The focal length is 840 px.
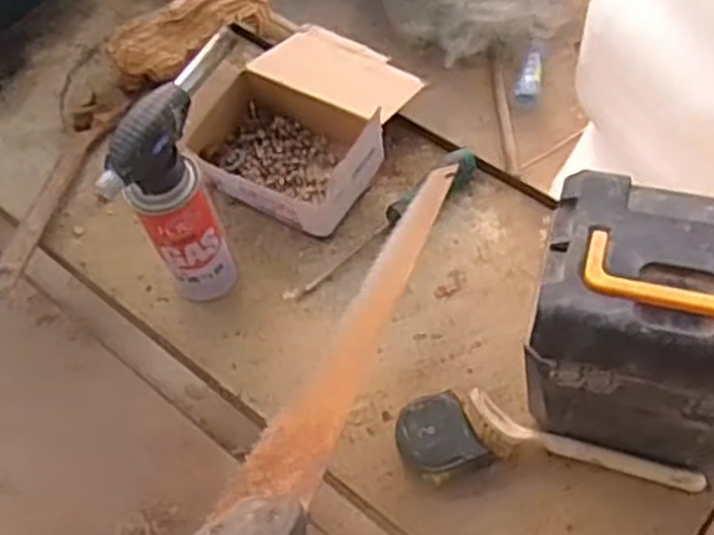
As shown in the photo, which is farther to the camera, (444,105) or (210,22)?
(444,105)

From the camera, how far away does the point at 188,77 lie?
682 mm

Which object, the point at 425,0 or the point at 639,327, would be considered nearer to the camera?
the point at 639,327

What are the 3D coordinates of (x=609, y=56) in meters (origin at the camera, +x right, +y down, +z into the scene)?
(0.238, -0.199, 0.792)

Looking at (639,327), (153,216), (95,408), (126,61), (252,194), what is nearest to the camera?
(639,327)

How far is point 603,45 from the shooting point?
2.614ft

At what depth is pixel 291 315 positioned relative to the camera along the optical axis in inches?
32.01

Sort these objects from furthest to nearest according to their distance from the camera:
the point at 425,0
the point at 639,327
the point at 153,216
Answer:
the point at 425,0 → the point at 153,216 → the point at 639,327

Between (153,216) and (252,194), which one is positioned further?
(252,194)

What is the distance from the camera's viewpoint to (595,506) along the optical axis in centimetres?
69.3

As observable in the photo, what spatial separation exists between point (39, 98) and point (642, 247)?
744 mm

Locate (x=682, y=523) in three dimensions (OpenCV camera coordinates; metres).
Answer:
(0.262, 0.206, 0.676)

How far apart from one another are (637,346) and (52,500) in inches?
50.91

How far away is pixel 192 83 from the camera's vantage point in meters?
0.68

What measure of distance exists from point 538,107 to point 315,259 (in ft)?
3.98

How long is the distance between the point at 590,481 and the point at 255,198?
1.369 ft

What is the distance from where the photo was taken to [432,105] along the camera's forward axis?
1.96 meters

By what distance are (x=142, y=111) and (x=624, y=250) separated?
0.38 m

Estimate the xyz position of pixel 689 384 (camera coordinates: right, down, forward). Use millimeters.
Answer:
(219, 78, 555)

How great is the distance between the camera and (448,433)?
702 millimetres

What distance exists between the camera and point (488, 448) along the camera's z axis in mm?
699

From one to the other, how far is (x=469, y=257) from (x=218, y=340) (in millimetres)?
260

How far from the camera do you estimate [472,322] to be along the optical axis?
79.6 centimetres
